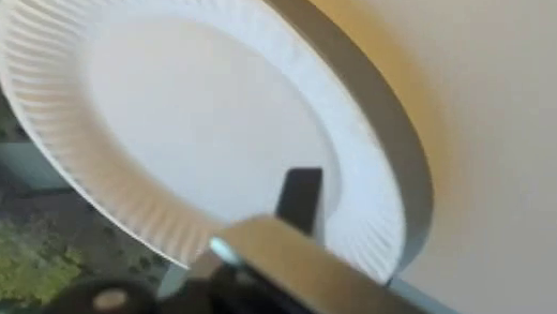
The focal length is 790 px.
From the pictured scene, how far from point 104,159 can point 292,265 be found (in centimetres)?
35.5

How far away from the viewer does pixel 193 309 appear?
0.11 m

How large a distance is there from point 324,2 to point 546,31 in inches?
3.57

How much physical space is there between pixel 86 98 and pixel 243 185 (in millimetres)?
94

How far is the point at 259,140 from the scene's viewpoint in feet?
1.28

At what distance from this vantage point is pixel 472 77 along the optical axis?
0.30 metres

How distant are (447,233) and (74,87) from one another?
0.20 meters

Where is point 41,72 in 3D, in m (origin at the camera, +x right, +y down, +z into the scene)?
(-0.118, -0.044, 0.415)

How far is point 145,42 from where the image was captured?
1.231 feet

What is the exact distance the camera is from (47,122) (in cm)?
44.1

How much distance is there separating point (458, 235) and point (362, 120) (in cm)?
9.5

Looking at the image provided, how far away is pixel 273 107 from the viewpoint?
0.37 m

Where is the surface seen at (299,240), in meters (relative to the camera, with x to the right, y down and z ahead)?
(0.003, 0.013, 0.122)

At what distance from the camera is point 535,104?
30.0cm

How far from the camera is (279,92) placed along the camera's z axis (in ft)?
1.17

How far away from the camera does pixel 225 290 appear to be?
0.367ft

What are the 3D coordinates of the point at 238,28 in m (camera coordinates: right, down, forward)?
(-0.017, -0.054, 0.333)
